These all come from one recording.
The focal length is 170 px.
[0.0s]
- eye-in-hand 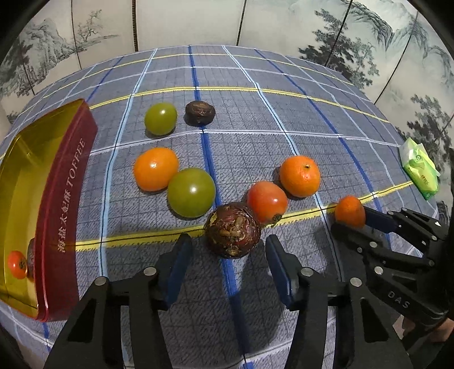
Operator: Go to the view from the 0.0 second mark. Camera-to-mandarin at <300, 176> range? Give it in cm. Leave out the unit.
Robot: 13.8
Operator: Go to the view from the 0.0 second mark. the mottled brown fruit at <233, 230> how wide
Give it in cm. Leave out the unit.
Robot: 3.7
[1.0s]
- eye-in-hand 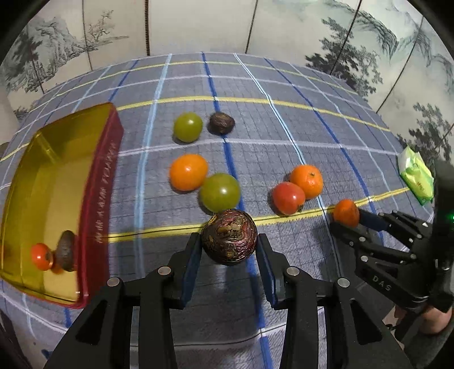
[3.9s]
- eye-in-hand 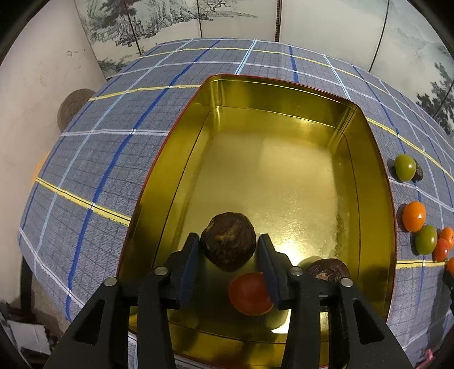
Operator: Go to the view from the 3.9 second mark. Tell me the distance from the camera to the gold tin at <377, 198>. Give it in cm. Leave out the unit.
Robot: 10.6
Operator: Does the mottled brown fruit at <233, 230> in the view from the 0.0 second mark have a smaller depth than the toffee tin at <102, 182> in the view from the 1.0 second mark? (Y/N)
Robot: Y.
